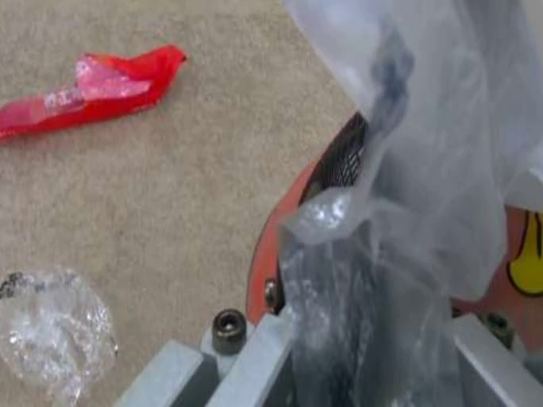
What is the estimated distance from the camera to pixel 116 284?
431 mm

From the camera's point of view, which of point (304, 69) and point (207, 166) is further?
point (304, 69)

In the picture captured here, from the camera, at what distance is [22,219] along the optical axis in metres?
0.435

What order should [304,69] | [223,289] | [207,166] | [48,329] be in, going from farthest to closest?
1. [304,69]
2. [207,166]
3. [223,289]
4. [48,329]

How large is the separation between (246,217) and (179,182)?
8.8cm

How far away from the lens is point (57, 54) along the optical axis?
51.2 centimetres

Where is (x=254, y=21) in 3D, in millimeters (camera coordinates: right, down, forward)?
(-25, -208, 602)

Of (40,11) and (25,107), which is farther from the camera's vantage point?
(40,11)

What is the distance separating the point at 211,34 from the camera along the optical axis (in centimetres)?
57.7

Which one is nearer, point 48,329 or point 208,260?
point 48,329

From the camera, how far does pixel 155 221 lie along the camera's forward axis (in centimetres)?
46.4

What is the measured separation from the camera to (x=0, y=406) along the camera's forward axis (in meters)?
0.373

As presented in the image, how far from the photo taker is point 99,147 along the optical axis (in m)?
0.481

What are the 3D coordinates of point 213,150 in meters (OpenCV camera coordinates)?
(-0.074, -0.051, 0.512)

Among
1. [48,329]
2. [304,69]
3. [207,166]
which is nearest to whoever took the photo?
[48,329]

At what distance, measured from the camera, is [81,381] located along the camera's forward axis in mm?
379

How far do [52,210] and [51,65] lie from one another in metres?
0.152

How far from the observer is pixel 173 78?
0.536 meters

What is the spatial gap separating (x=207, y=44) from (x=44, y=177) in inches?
9.82

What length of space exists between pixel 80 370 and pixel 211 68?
1.080 ft

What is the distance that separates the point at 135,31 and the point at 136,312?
29.6 cm

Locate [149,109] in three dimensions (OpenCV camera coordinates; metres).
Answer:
(-0.155, -0.090, 0.512)

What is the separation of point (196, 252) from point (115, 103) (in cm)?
16.7
